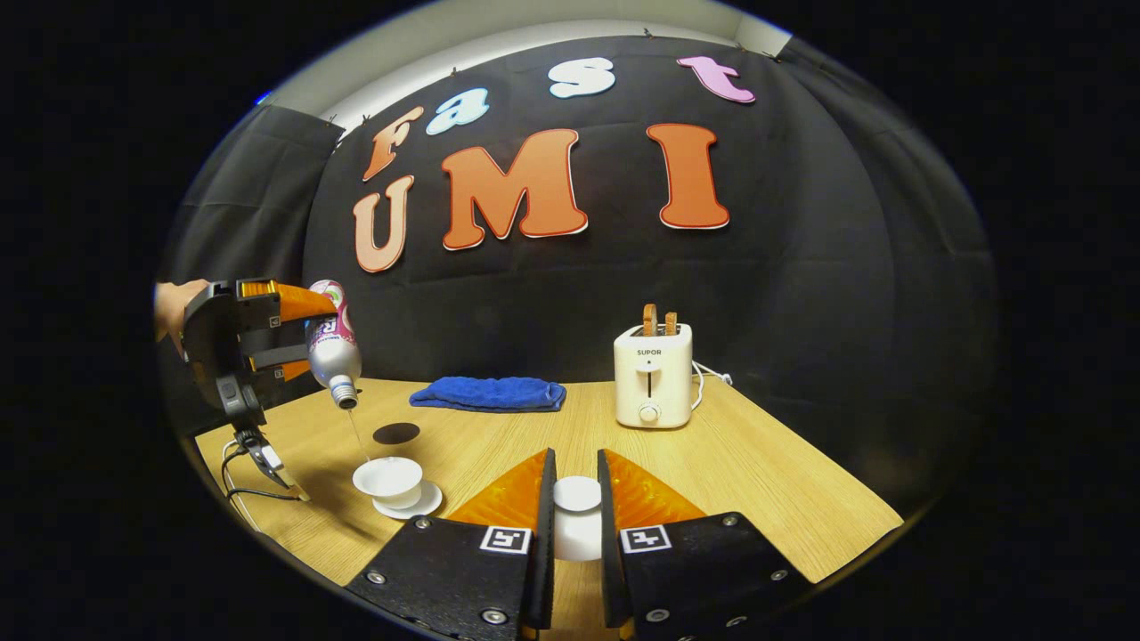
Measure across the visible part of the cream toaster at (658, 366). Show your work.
Actual size ≈ 12.4 cm
Edge pixels: (613, 368), (694, 365)
Size in the image = √((694 - 613)² + (368 - 365)²) = 81 px
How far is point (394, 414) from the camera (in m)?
0.537
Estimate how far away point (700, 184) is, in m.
0.498
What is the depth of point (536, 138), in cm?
55.0
